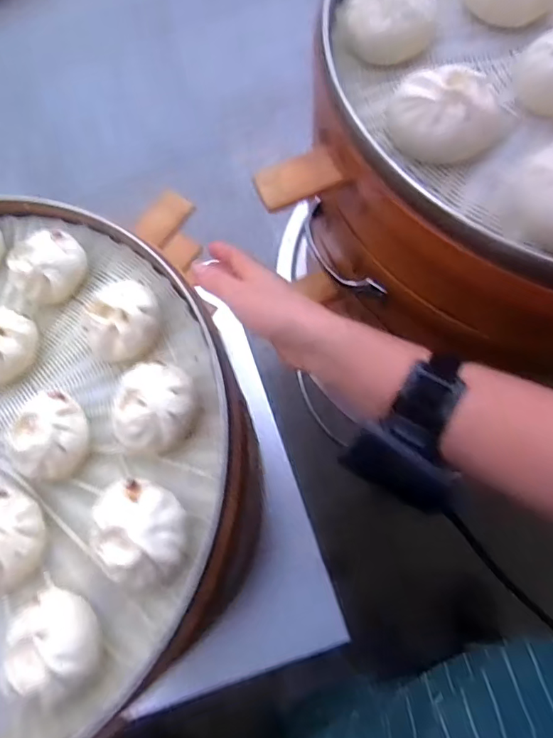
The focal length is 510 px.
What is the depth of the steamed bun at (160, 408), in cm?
42.4
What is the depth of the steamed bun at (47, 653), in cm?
36.6
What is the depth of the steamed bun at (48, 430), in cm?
42.4
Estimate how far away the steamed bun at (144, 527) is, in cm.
38.8
